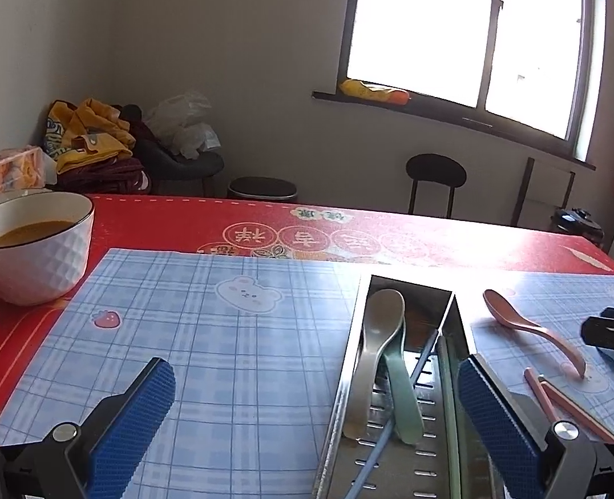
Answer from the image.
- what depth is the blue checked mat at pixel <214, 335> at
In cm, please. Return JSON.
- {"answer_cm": 27.4}
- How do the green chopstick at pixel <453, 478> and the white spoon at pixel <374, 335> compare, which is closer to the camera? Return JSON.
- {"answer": "green chopstick"}
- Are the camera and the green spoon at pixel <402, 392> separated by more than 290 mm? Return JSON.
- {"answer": false}
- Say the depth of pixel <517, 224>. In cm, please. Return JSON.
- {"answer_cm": 149.9}
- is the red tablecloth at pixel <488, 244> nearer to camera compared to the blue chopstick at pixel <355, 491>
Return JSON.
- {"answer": false}
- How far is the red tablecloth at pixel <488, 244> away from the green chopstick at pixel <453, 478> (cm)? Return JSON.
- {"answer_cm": 47.5}
